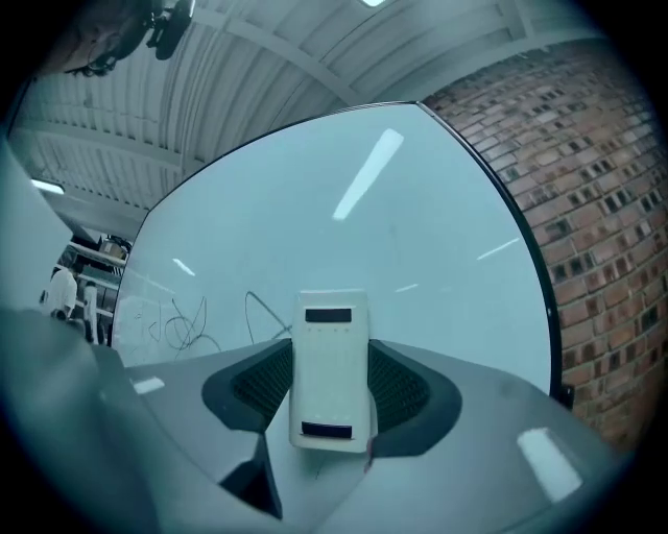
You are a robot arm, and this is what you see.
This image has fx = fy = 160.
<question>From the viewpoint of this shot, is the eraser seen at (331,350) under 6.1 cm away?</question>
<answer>No</answer>
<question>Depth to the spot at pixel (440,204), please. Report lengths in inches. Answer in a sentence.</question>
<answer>The depth of the spot at pixel (440,204) is 5.7 in.</answer>
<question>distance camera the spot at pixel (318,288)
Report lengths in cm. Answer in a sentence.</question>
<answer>Measured from the camera, the spot at pixel (318,288) is 14.1 cm away.</answer>
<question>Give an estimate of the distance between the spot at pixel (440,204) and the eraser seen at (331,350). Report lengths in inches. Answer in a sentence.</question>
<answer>The Euclidean distance from the spot at pixel (440,204) to the eraser seen at (331,350) measures 6.9 in.</answer>
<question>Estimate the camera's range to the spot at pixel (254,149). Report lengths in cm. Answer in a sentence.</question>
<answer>Measured from the camera, the spot at pixel (254,149) is 31.5 cm away.</answer>
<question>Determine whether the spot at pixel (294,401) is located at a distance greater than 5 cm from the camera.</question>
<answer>Yes</answer>
